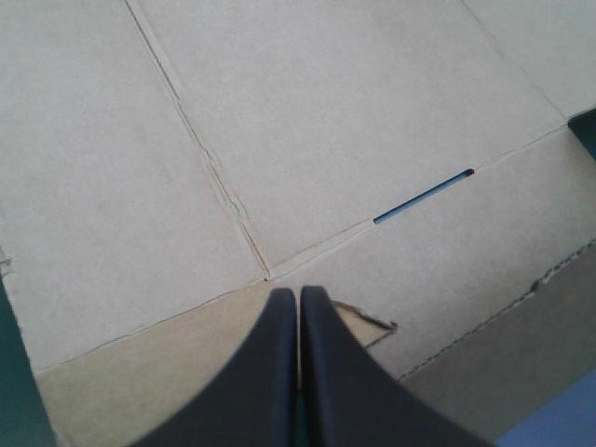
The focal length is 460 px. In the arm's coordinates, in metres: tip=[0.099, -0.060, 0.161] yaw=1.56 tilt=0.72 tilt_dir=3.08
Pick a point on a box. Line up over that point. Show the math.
Box: at (307, 122)
Spot straight below the gripper: (290, 343)
Offset right in the image ≈ 0.012 m
Offset up in the image ≈ 0.115 m
Image right, in the arm's axes = (cos(yaw), sin(yaw)) = (cos(1.56), sin(1.56)) = (0.011, 1.000)
Image up, in the arm's axes = (-sin(yaw), cos(yaw)) = (-1.000, 0.011)
Move = offset right × image right + offset up × image up = 0.012 × (0.011, 1.000) + 0.115 × (-1.000, 0.011) = (-0.115, 0.013) m
Target = tip + move = (0.099, -0.060) + (-0.115, 0.013) = (-0.016, -0.047) m
Length of the move = √((-0.115)² + 0.013²) = 0.116 m
Lined up already (within 0.02 m)? 0.116 ≥ 0.02, so no
